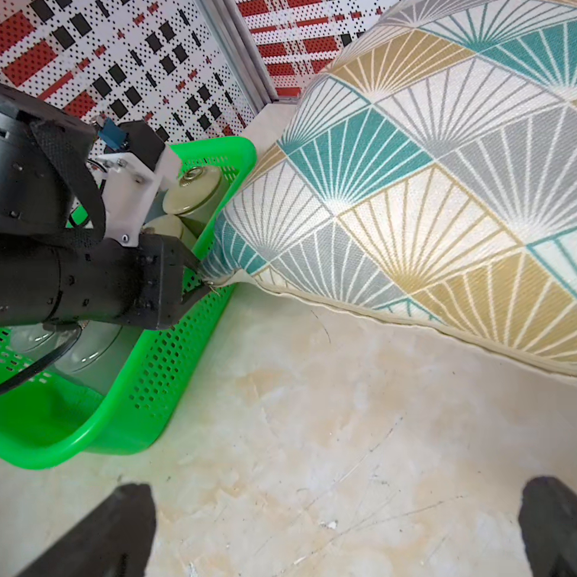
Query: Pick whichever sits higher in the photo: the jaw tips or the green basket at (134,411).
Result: The green basket at (134,411).
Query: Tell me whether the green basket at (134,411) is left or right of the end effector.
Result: Left.
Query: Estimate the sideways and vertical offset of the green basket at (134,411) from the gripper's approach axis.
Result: Left by 17.3 centimeters, down by 15.7 centimeters.
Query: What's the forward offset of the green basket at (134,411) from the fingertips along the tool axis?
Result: 19.9 centimeters.
